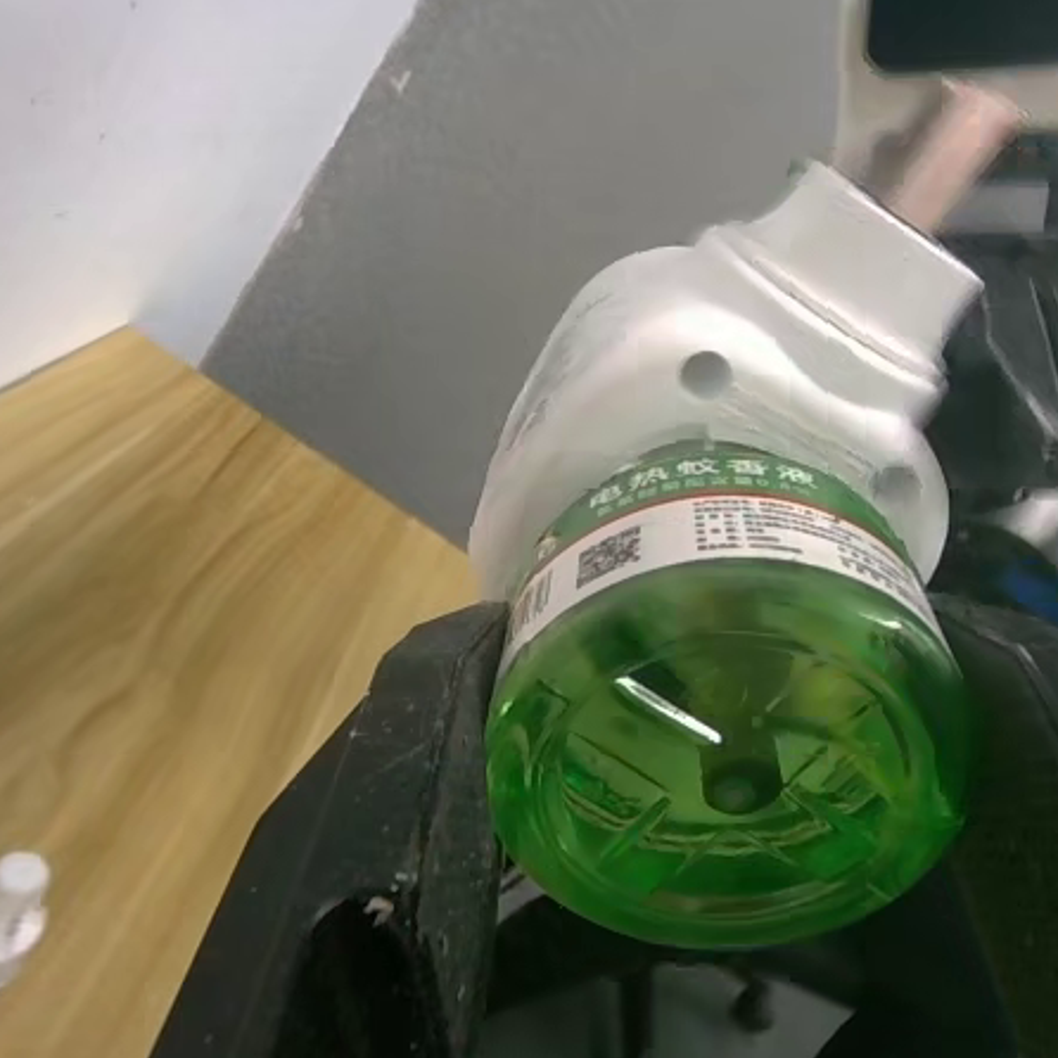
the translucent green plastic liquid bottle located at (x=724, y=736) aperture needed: 39 millimetres
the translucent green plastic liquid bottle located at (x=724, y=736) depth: 80 millimetres
